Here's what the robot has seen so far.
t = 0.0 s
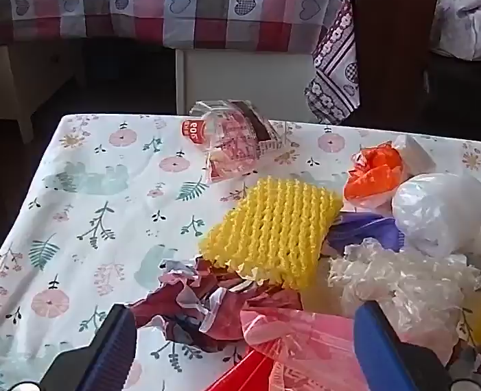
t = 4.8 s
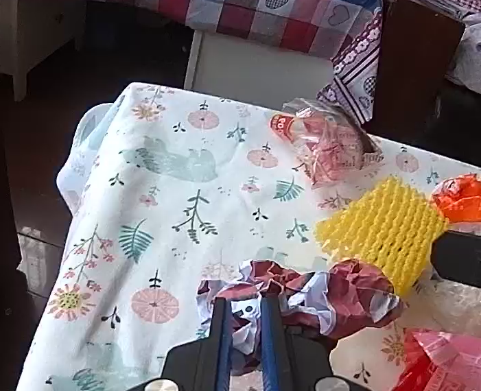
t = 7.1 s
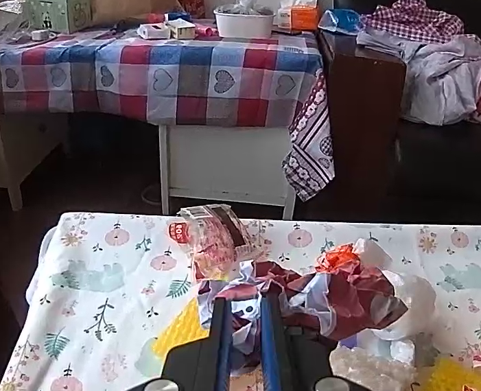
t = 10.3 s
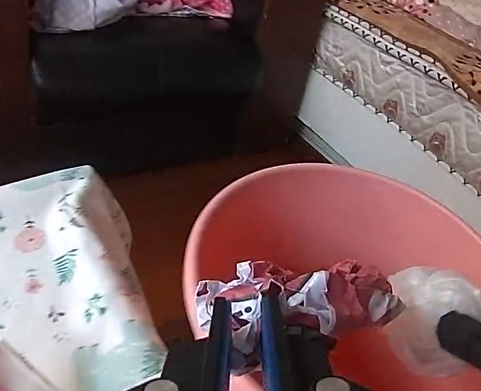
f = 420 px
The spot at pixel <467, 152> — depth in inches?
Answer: Roughly 31.4 inches.
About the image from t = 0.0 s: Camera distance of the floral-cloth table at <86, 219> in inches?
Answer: Roughly 11.1 inches.
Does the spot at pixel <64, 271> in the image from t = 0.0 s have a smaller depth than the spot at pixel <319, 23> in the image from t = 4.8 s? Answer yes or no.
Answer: Yes.
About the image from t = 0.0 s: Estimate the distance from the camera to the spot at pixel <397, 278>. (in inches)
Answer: Roughly 6.9 inches.
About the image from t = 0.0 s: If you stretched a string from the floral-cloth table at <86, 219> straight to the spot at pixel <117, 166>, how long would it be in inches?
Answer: Roughly 2.5 inches.
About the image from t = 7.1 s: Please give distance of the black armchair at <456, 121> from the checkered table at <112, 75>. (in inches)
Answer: Roughly 36.6 inches.
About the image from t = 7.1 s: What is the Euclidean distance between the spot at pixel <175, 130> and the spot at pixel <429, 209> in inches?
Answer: Roughly 28.2 inches.
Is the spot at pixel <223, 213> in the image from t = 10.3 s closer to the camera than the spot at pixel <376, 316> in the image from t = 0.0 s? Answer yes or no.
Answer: No.
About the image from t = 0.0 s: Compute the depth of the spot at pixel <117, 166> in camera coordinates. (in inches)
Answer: Roughly 13.0 inches.
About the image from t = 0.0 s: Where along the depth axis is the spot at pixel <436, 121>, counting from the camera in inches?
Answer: Roughly 36.9 inches.
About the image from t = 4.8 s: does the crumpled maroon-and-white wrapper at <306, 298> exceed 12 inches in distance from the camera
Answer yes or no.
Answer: No.
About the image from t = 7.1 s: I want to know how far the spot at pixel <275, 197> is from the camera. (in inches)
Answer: Roughly 47.1 inches.
